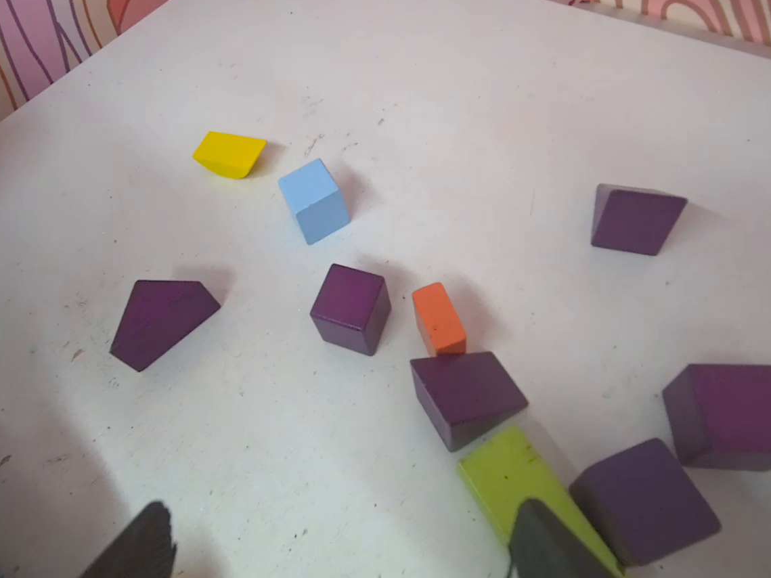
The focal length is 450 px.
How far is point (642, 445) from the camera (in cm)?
16.4
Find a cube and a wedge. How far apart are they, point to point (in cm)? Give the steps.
Cube: at (352, 308), depth ≈ 22.2 cm
Wedge: at (162, 321), depth ≈ 25.4 cm
Gap in the image plane ≈ 10.6 cm
Depth gap = 25.4 - 22.2 = 3.2 cm
Straight-line distance = √(gap in the image plane² + depth gap²) = √(10.6² + 3.2²) = 11.1 cm
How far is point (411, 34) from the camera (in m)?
0.376
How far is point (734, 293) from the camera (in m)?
0.214
